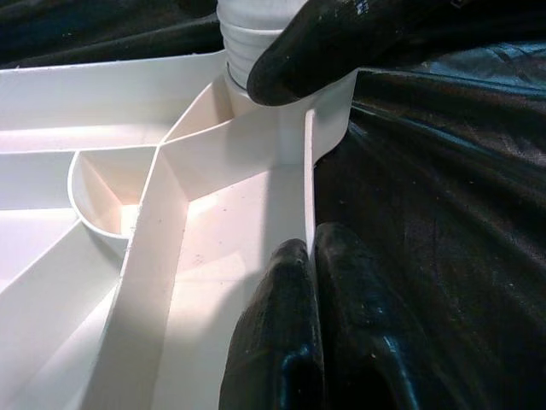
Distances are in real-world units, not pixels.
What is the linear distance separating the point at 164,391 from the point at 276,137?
112 mm

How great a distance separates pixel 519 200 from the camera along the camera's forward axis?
0.131 m

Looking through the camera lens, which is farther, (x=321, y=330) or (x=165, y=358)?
(x=165, y=358)

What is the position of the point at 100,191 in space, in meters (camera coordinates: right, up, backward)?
(-0.084, 0.006, -0.161)

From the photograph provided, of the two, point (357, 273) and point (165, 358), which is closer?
point (357, 273)

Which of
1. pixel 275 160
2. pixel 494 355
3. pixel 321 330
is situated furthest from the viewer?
pixel 275 160

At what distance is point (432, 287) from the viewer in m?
0.123

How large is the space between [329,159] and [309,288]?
0.356 feet

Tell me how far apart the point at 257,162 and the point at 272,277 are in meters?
0.107

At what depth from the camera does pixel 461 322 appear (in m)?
0.115

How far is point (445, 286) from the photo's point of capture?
122mm

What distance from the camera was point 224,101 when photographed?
174 mm

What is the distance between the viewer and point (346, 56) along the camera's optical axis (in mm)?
102

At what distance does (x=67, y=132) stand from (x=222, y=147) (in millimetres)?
139

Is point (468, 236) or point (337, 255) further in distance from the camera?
point (468, 236)

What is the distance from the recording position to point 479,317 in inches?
4.51

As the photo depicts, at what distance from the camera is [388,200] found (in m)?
0.149

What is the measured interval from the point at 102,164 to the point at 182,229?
0.156ft

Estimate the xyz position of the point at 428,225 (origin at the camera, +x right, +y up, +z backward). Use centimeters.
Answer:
(6.0, -0.8, -13.9)

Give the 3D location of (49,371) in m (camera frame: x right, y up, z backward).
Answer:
(-0.086, -0.062, -0.128)

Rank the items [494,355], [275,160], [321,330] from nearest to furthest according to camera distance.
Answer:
1. [321,330]
2. [494,355]
3. [275,160]

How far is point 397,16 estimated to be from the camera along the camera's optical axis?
0.092 m

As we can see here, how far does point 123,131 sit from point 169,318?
140 mm
